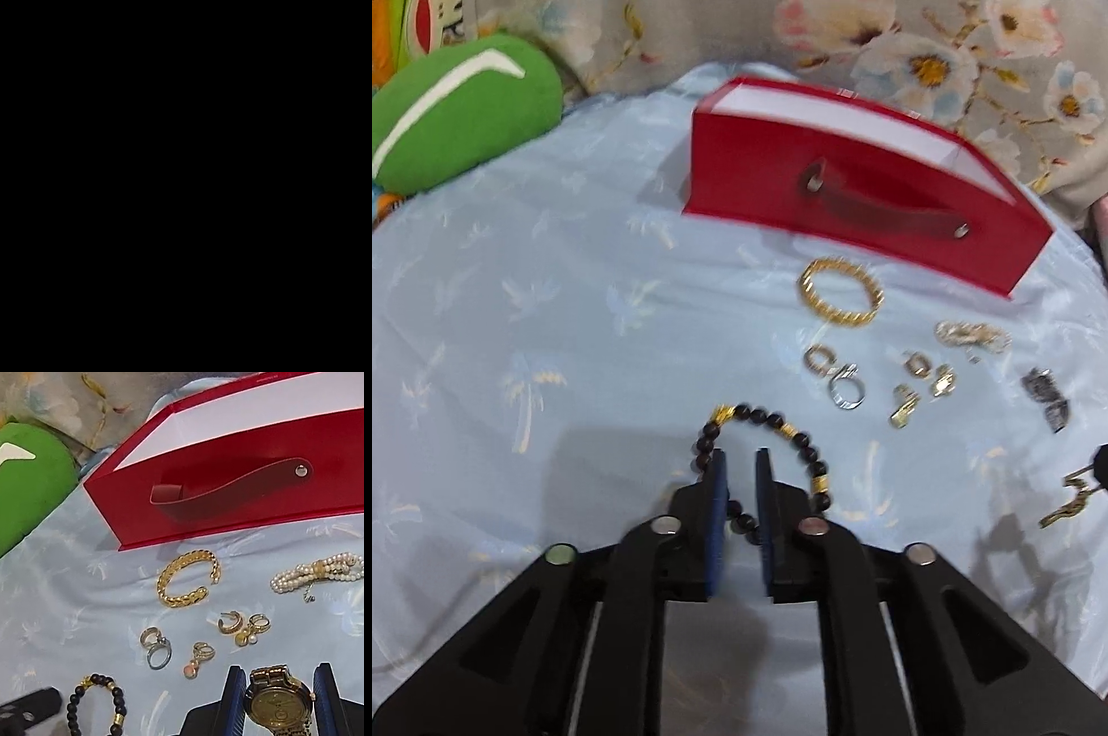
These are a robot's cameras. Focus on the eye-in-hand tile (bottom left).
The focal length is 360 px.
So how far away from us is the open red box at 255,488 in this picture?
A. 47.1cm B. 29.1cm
B
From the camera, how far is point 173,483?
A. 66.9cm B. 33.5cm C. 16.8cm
B
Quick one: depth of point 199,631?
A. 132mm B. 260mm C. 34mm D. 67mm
B
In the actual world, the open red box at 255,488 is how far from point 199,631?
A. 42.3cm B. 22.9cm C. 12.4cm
C
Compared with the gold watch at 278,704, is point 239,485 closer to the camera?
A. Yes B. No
B
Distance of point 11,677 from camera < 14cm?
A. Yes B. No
B
